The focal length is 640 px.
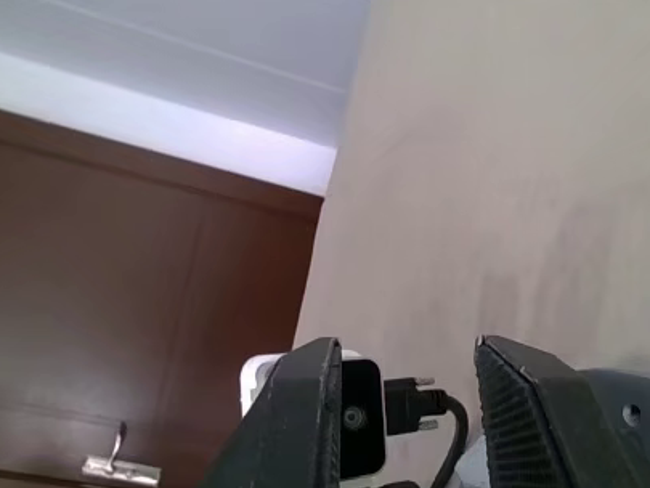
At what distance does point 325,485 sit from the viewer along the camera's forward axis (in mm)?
63

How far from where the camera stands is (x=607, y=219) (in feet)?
0.671

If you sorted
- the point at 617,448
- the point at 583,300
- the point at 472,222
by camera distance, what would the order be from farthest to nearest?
the point at 472,222 > the point at 583,300 > the point at 617,448

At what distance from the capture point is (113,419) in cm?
132.8

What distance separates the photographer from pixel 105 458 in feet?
4.364

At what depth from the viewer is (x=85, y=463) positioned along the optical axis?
4.337 feet

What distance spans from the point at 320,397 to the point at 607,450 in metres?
0.033

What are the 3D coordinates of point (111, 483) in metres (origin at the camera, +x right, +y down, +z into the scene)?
(-0.463, 0.520, 1.342)

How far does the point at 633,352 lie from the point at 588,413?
12.0 cm

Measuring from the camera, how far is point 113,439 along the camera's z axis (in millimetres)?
1331

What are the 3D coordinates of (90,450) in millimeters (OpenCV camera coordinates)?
(-498, 439, 1325)

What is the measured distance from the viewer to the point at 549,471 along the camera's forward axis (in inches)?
2.62

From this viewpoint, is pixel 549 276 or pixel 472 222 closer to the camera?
pixel 549 276

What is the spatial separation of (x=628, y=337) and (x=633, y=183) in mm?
49

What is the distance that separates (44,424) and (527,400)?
1.416 m

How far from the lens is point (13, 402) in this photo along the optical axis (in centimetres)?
128.8

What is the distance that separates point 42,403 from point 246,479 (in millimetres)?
1396

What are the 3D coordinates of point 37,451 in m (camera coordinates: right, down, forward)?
(-0.601, 0.435, 1.305)

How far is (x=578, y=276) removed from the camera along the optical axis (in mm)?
214

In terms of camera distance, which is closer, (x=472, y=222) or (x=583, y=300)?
(x=583, y=300)

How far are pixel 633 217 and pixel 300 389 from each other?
0.152 metres

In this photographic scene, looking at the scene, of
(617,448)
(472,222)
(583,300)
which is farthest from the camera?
(472,222)
